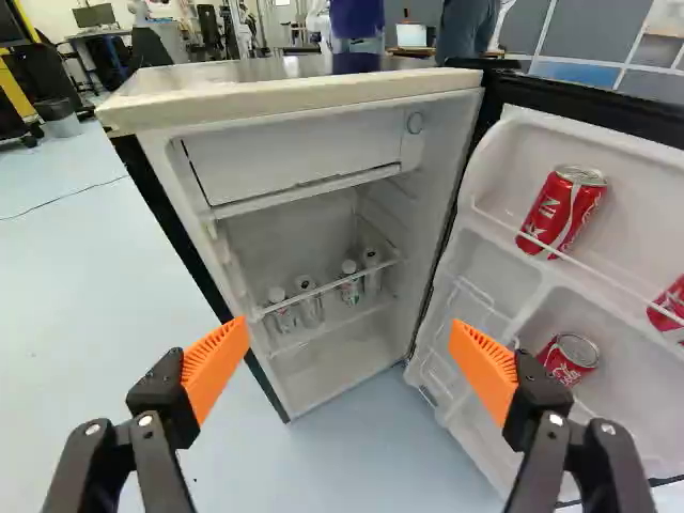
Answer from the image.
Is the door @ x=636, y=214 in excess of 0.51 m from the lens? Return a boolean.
False
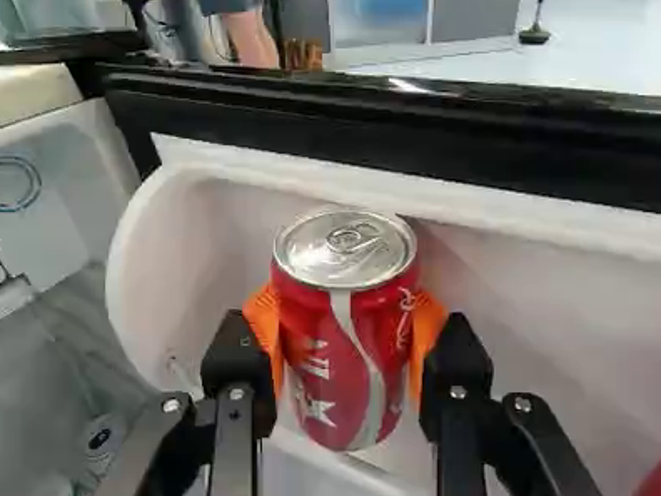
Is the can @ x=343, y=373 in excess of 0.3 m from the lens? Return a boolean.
False
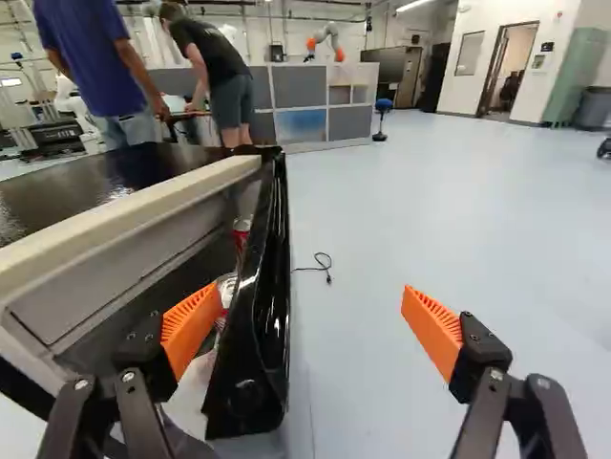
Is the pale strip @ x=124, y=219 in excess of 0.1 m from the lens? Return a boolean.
True
